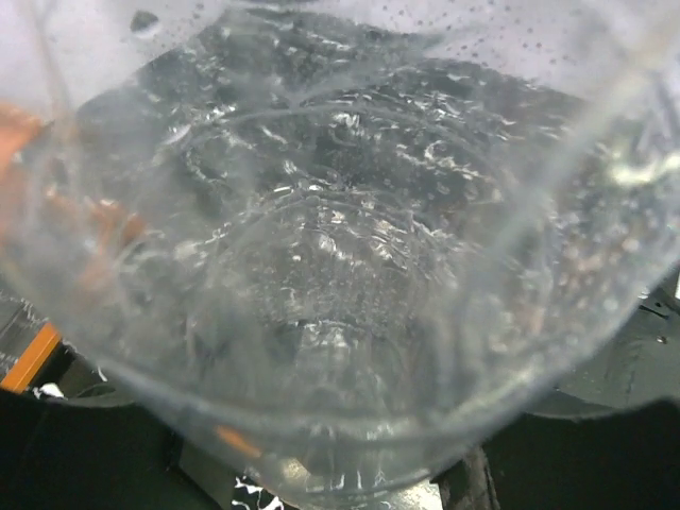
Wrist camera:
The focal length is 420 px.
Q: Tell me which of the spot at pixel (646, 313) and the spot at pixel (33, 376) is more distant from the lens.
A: the spot at pixel (646, 313)
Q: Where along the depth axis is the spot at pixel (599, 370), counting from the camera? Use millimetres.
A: 412 mm
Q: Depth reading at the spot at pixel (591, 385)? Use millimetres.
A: 404 mm
